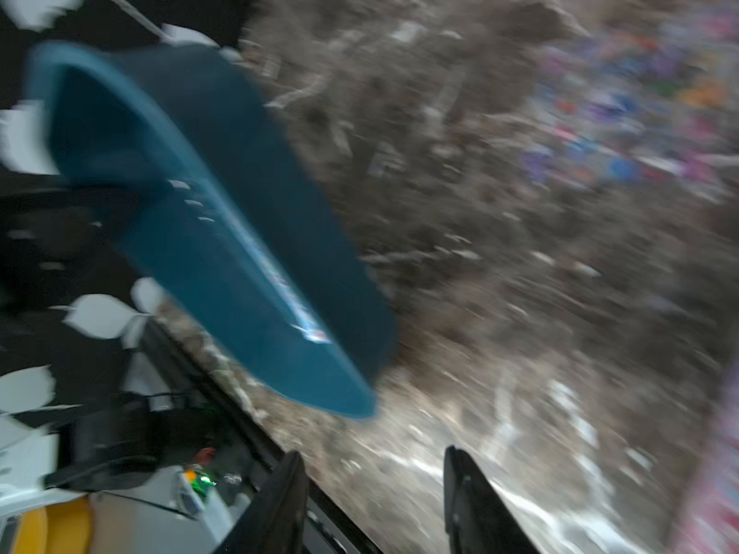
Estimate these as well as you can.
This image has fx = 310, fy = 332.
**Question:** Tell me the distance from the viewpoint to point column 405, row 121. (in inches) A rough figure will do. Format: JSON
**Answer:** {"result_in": 13}

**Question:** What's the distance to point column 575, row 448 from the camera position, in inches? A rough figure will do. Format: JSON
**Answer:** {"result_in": 8}

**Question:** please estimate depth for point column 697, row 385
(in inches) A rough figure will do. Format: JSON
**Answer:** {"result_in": 7}

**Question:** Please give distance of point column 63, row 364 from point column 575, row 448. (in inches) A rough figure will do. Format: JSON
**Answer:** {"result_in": 29}

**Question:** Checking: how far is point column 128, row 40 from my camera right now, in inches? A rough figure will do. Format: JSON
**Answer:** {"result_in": 20}

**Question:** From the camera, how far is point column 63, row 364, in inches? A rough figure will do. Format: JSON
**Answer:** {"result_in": 21}

